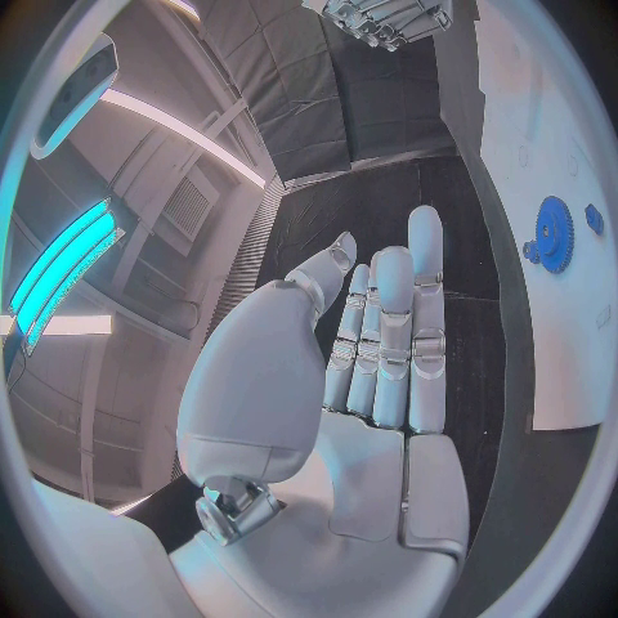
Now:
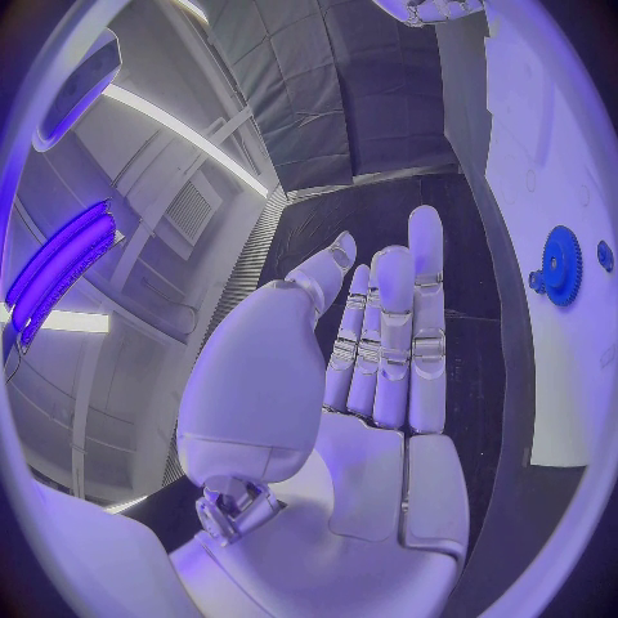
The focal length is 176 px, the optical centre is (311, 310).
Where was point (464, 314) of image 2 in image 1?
[464, 295]
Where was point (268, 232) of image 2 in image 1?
[267, 223]
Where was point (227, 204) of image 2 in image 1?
[224, 197]
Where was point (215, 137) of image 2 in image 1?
[210, 131]
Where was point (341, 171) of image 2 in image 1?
[339, 158]
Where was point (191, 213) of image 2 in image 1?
[189, 208]
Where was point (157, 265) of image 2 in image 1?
[157, 264]
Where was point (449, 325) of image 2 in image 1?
[450, 307]
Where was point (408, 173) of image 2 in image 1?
[406, 157]
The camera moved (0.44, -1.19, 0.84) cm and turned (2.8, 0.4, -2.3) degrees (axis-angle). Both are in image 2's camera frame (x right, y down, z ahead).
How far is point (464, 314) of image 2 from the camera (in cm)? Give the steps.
In image 1: (464, 295)
Lens distortion: too large to triangulate
Estimated depth ≈ 64.7 cm
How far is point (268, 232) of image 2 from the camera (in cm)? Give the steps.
In image 1: (267, 223)
Lens distortion: too large to triangulate
Estimated depth ≈ 139.4 cm
